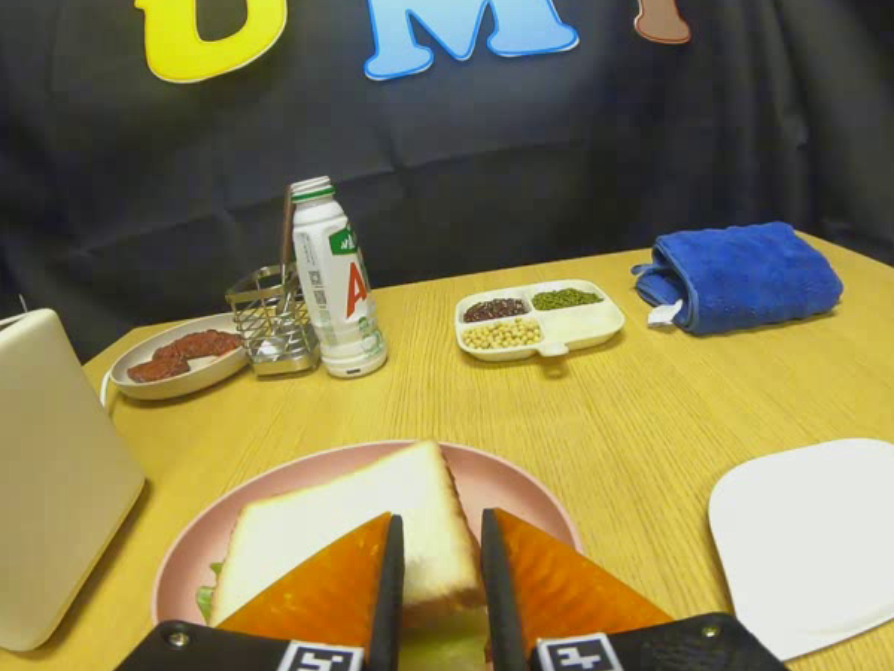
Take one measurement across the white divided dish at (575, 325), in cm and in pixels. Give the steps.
Actual size ≈ 16.5 cm
Edge pixels: (454, 333), (619, 308)
Apparent size = √((619 - 454)² + (333 - 308)²) = 167 px
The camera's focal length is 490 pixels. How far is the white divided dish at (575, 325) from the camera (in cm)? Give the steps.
Depth = focal length · actual size / apparent size = 490 · 16.5 / 167 = 48.4 cm
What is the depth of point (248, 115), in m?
0.686
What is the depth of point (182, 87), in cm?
65.8
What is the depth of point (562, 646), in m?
0.067
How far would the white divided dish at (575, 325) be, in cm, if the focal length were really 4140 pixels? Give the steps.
Depth = focal length · actual size / apparent size = 4140 · 16.5 / 167 = 409.0 cm
